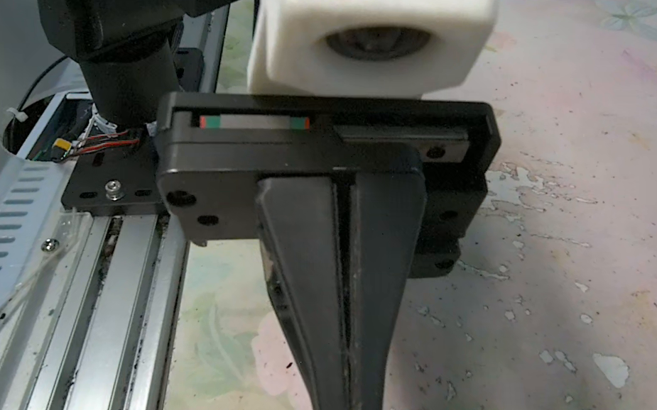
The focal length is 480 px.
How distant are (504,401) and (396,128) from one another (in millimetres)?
183

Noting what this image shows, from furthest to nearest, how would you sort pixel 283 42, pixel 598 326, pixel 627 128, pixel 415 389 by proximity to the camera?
pixel 627 128, pixel 598 326, pixel 415 389, pixel 283 42

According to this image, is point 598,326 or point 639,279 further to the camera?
point 639,279

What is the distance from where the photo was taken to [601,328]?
27.7 centimetres

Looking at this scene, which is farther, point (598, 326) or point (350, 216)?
point (598, 326)

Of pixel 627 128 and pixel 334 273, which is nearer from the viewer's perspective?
pixel 334 273

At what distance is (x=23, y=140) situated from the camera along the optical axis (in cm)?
39.7

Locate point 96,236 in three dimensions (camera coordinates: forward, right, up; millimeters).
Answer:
(332, -149, -20)

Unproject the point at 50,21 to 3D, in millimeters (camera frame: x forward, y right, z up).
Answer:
(319, -169, 106)

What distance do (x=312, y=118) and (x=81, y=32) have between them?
24.2 cm

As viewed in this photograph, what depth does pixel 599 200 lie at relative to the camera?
35.0 cm

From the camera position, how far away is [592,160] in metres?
0.382

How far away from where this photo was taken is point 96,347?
279mm

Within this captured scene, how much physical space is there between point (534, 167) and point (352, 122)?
0.296 m

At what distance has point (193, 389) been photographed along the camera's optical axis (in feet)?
0.854

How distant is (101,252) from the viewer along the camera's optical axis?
1.067 feet

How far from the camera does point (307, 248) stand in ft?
0.373

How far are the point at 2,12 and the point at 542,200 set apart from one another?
55.8 centimetres

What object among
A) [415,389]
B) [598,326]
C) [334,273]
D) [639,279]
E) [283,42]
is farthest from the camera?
[639,279]

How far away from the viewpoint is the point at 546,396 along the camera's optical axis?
0.819 ft

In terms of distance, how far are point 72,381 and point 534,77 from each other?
44.9cm

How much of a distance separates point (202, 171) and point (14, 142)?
347mm

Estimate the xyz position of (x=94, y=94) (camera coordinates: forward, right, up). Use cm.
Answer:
(35.8, -16.1, 7.2)
